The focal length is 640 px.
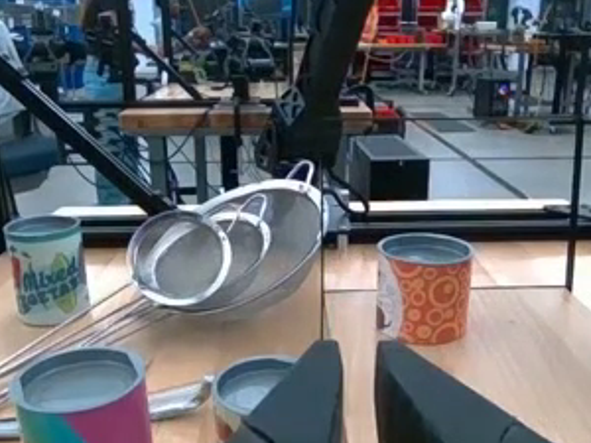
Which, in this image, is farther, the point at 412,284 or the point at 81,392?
the point at 412,284

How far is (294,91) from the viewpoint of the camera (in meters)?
0.70

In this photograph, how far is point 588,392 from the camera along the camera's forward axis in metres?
0.36

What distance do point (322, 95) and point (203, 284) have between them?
0.840ft

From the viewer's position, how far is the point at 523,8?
4714mm

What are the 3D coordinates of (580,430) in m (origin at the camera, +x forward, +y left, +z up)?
(0.324, -0.149, -0.109)

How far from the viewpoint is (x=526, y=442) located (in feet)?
0.22

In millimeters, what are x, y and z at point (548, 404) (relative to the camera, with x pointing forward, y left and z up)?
(348, -141, -102)

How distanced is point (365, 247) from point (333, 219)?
0.181ft

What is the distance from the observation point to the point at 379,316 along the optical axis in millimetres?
439

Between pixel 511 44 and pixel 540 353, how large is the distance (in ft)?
15.61

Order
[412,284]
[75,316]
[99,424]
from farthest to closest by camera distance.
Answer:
[75,316], [412,284], [99,424]

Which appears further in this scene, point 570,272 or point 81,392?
point 570,272

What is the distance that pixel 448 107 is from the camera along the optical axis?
510.4cm

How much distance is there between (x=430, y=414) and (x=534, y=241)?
2.411 ft

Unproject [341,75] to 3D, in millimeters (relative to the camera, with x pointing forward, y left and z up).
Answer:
(668, -48, 148)

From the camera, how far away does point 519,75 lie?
4.86 m

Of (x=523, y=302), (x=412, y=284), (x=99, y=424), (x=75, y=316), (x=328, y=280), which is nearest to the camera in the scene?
(x=99, y=424)

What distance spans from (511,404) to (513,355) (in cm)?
6.0

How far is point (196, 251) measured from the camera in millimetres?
558

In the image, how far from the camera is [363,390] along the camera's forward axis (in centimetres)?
36.5

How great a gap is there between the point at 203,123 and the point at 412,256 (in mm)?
1211

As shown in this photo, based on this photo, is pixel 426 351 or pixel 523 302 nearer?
pixel 426 351
